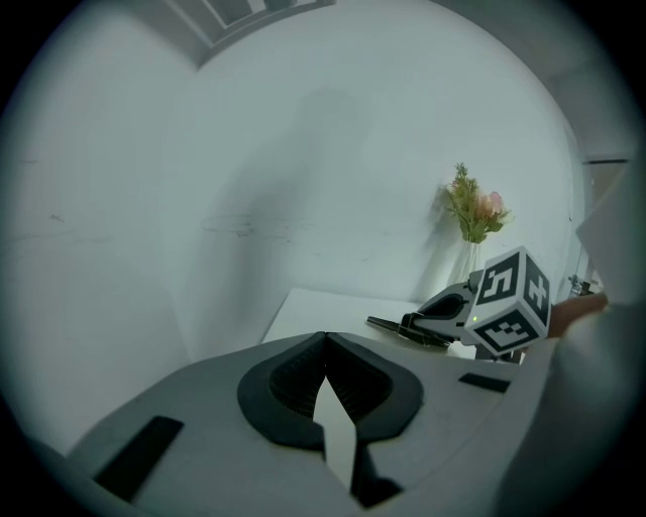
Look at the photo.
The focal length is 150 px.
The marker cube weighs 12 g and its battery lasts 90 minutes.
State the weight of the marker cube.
The marker cube weighs 12 g.

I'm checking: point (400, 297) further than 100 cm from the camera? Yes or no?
no

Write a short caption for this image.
Gripper view of a white room corner

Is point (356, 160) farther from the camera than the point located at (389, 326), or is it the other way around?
point (356, 160)

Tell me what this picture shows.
A fisheye view past dark gripper jaws shows a white table with flowers in a clear vase and another gripper device carrying a cube with black and white markers.

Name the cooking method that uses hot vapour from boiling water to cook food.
Steaming

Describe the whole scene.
A wide, round-edged view looks over a grey gripper with black jaws toward plain white walls with some scuff marks and a soft shadow. On the right, pink flowers with green leaves stand in a clear vase by a white table, and a handheld device with a patterned marker cube is in front of them.

